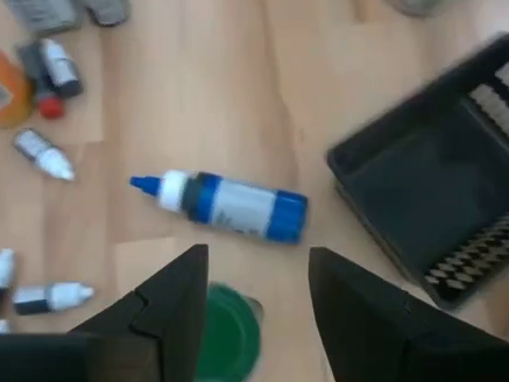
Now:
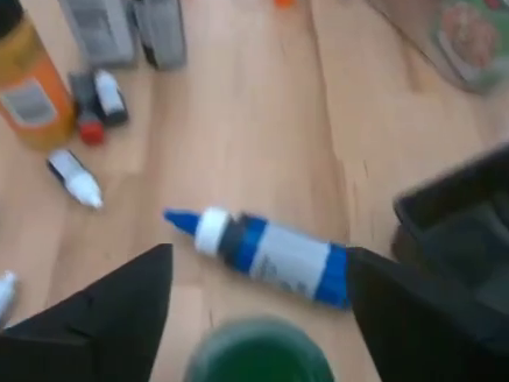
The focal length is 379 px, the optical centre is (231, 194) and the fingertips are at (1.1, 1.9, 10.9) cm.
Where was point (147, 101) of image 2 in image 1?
[97, 64]
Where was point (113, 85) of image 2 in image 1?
[61, 56]
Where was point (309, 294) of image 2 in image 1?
[260, 236]
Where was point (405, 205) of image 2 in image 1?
[337, 156]
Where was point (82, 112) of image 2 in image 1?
[36, 88]
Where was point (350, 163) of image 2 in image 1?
[295, 108]
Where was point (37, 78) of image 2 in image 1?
out of view
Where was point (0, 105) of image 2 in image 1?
out of view
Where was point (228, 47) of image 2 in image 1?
out of view
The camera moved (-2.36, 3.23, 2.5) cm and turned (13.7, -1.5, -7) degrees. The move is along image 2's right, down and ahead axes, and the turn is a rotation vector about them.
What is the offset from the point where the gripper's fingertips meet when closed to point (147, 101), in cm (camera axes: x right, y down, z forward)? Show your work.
In image 1: (97, 64)
Lens distortion: small
Corrected for the turn = (97, 64) rotated by (-13.7, 1.5, 7) degrees = (125, 146)
Disparity in y = 146 - 101 = 45 px
Pixels from centre = 146 - 194 = -48 px
Depth = (focal length × move down - pixels from centre × move ahead) / disparity = (379 × 3.23 - (-48) × 2.5) / 45 = (1224.17 - (-120)) / 45 = 1344.17 / 45 = 29.9 cm
Right of the camera = (x - centre x) × depth / focal length = (147 - 231) × 29.9 / 379 = -6.6 cm
Down from the camera = (y - centre y) × depth / focal length = (101 - 194) × 29.9 / 379 = -7.3 cm
From the fingertips = (right, down, depth) - fingertips = (-6.6, -7.3, 29.9) - (1.1, 1.9, 10.9) = (-7.7, -9.2, 19.0) cm
Between the fingers? no
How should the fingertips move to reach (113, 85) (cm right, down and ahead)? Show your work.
In image 1: (61, 56)
Lens distortion: small
Corrected for the turn = (61, 56) rotated by (-13.7, 1.5, 7) degrees = (94, 135)
Disparity in y = 135 - 85 = 50 px
Pixels from centre = 135 - 194 = -59 px
Depth = (focal length × move down - pixels from centre × move ahead) / disparity = (379 × 3.23 - (-59) × 2.5) / 50 = (1224.17 - (-147.5)) / 50 = 1371.67 / 50 = 27.4 cm
Right of the camera = (x - centre x) × depth / focal length = (113 - 231) × 27.4 / 379 = -8.5 cm
Down from the camera = (y - centre y) × depth / focal length = (85 - 194) × 27.4 / 379 = -7.9 cm
From the fingertips = (right, down, depth) - fingertips = (-8.5, -7.9, 27.4) - (1.1, 1.9, 10.9) = (-9.6, -9.8, 16.5) cm
Between the fingers? no
